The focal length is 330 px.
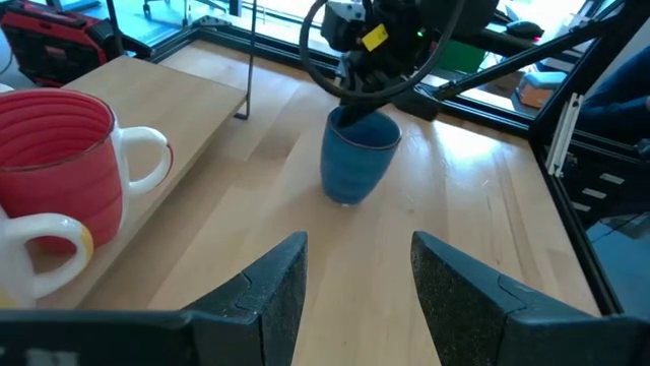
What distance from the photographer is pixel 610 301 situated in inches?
15.69

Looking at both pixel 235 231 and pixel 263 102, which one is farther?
pixel 263 102

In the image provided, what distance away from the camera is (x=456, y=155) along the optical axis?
571mm

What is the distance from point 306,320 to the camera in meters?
0.31

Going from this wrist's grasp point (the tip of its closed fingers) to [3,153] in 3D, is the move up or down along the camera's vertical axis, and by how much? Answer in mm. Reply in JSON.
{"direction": "up", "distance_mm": 42}

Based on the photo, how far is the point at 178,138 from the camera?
38.4 centimetres

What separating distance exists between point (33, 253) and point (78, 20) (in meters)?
1.82

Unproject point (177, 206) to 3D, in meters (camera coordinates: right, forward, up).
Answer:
(-0.169, 0.368, -0.023)

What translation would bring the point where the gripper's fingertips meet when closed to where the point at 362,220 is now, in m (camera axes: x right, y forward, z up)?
(0.033, 0.304, -0.023)

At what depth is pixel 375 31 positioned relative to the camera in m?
0.31

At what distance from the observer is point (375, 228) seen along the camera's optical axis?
0.41 metres

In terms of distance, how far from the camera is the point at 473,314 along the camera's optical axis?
0.07 metres

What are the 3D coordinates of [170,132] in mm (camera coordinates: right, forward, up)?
(-187, 388, 64)

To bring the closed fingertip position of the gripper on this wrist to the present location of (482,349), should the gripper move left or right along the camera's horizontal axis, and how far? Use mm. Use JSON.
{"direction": "right", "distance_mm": 21}

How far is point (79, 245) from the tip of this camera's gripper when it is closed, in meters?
0.18

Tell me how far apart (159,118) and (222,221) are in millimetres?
155

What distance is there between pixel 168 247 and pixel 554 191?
0.59 meters

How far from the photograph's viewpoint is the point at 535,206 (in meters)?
0.51

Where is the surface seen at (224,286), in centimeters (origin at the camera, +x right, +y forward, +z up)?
(-2.1, 6.8, -2.1)

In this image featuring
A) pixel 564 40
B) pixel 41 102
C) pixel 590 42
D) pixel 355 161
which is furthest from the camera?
pixel 590 42

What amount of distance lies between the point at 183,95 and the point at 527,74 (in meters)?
1.99

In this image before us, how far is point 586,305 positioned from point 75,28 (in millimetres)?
2041

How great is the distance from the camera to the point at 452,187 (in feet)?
1.65

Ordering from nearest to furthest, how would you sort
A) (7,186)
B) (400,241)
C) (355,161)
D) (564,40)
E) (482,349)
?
1. (482,349)
2. (7,186)
3. (355,161)
4. (400,241)
5. (564,40)

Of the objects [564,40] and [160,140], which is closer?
[160,140]

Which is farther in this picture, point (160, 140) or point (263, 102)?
point (263, 102)

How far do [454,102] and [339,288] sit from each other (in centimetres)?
50.8
